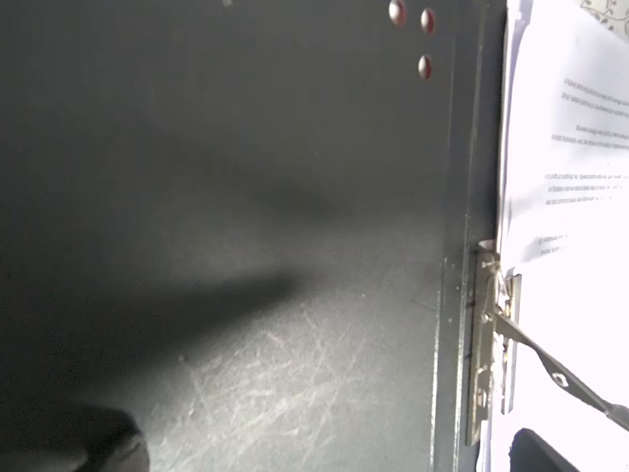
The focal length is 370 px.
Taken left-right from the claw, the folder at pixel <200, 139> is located 0.03 m to the left.
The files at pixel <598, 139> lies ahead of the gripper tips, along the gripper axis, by 0.17 m.
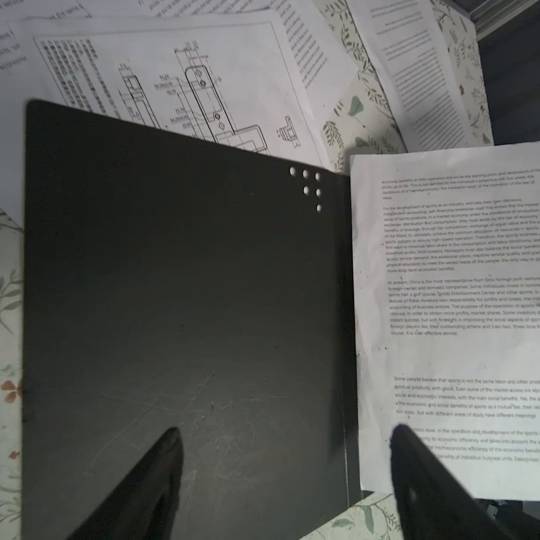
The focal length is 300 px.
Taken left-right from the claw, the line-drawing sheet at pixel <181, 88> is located 0.08 m to the left.
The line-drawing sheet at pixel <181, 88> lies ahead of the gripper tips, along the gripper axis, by 0.20 m.
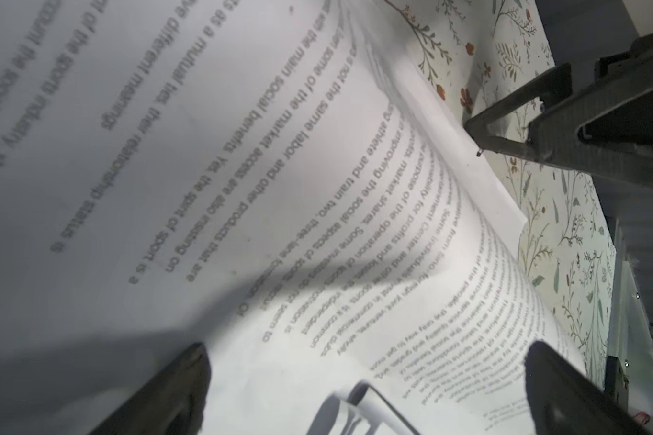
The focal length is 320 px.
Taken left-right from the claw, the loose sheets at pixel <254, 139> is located 0.03 m to the left.
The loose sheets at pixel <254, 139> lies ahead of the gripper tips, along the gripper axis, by 0.03 m.
